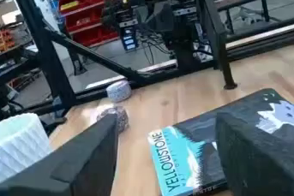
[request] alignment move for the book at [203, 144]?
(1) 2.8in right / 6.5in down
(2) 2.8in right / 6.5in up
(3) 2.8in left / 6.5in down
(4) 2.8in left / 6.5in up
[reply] (1) 2.8in right / 6.5in down
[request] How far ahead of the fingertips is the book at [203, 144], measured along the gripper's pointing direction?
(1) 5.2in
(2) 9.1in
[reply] (2) 9.1in
